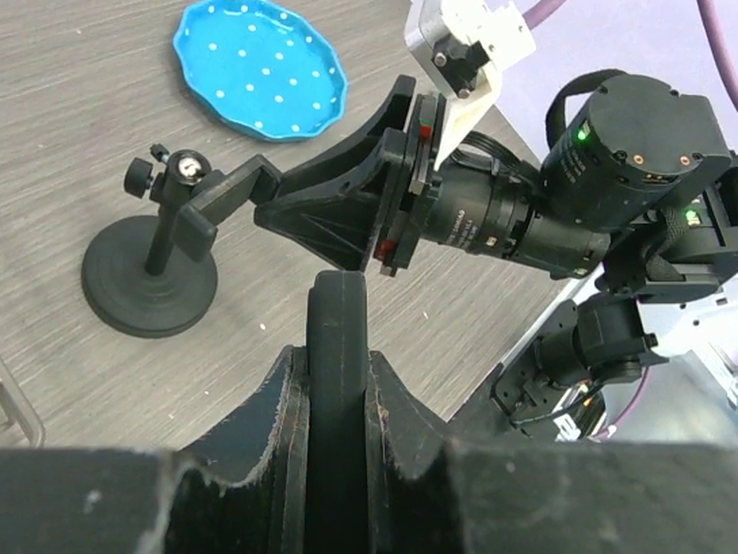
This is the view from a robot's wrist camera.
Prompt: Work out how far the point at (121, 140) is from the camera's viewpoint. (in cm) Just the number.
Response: 49.5

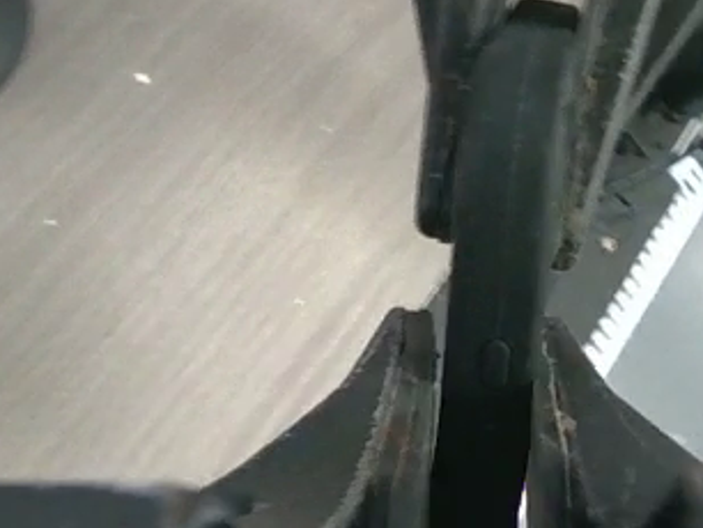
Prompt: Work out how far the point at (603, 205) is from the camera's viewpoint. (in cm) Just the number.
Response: 56.8

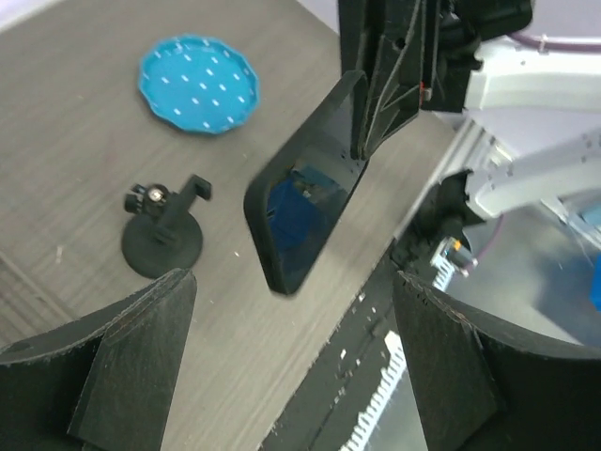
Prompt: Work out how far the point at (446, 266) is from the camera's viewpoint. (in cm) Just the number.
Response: 66.9

